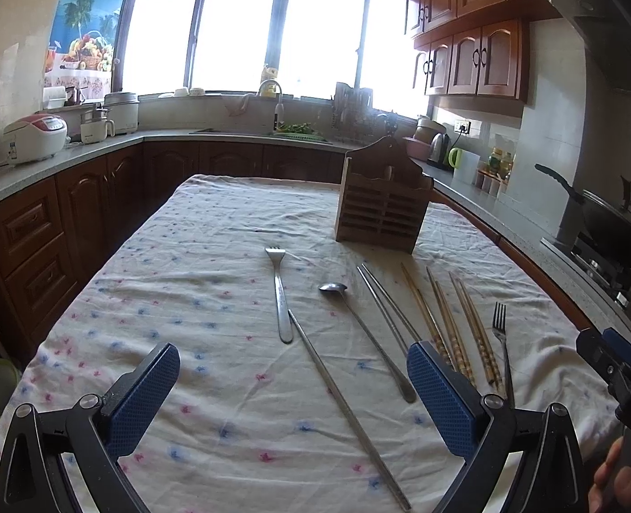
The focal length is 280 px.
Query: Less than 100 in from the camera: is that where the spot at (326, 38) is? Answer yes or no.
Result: yes
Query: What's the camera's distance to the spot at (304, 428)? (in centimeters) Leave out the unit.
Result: 17.1
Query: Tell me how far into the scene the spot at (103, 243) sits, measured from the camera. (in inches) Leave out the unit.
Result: 40.1
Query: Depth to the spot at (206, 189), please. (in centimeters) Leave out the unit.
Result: 59.5
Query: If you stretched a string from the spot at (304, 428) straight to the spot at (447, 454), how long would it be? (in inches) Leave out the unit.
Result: 4.6
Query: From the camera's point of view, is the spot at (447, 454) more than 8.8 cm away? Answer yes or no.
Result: yes
